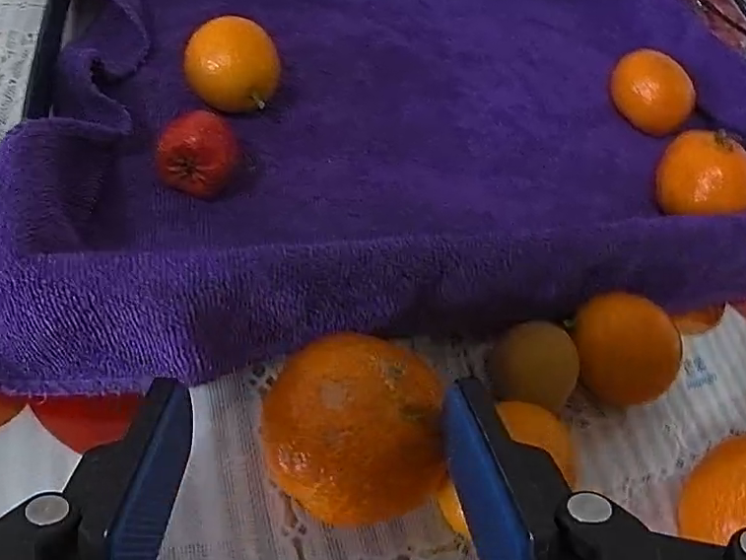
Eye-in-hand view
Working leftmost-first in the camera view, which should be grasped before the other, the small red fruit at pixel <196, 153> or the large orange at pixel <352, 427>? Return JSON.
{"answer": "the small red fruit"}
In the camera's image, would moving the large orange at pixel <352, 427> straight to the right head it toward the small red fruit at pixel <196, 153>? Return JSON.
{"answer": "no"}
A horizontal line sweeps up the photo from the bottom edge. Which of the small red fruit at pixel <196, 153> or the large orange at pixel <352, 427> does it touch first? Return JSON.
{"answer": "the large orange"}
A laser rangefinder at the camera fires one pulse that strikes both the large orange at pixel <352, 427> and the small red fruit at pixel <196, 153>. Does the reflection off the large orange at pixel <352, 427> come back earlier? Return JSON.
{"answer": "yes"}
